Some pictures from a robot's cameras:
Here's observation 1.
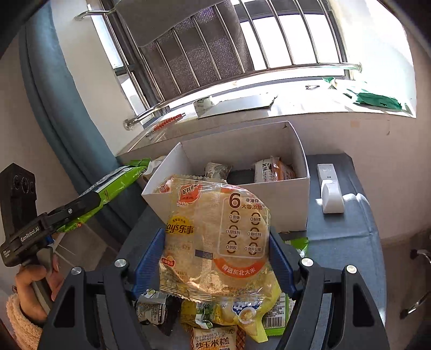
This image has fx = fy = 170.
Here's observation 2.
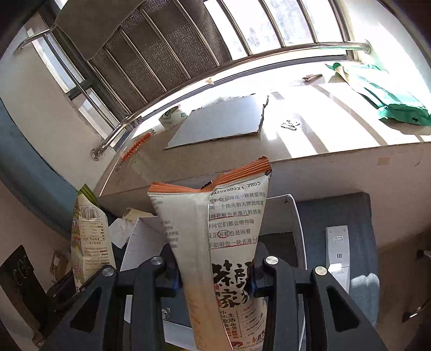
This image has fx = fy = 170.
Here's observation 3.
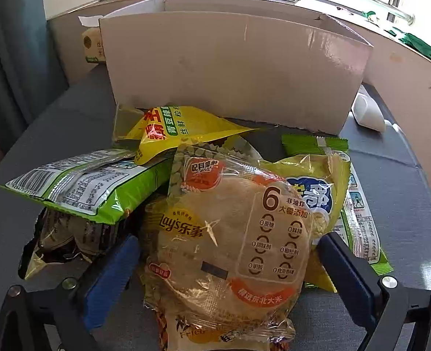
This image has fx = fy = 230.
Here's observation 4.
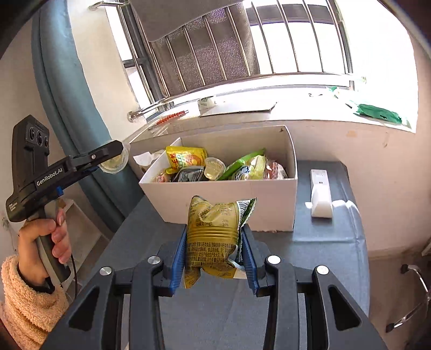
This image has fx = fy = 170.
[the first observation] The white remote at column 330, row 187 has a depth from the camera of 26 centimeters.
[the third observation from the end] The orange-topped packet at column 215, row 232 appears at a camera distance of 8 centimeters.
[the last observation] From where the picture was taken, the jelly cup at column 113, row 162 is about 18 centimeters away.
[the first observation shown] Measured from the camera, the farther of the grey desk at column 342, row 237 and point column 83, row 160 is point column 83, row 160.
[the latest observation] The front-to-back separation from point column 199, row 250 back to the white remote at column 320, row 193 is 19 centimeters.
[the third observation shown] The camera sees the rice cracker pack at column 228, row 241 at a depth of 10 centimeters.
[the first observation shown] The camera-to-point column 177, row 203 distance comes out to 11 centimeters.
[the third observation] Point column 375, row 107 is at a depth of 25 centimeters.
